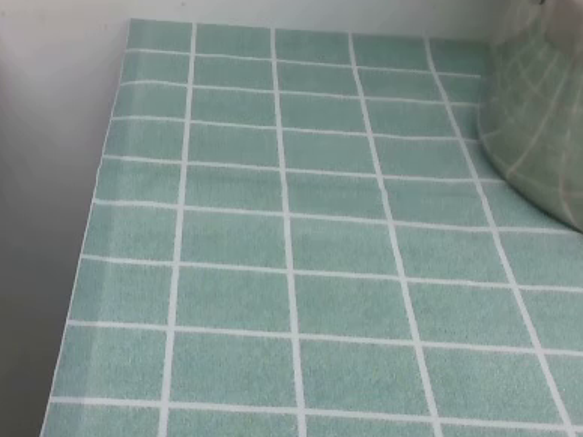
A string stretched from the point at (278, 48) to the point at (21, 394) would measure 35.1 centimeters.
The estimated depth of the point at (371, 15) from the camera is 55.2 centimeters.
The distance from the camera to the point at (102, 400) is 29.9 centimeters.
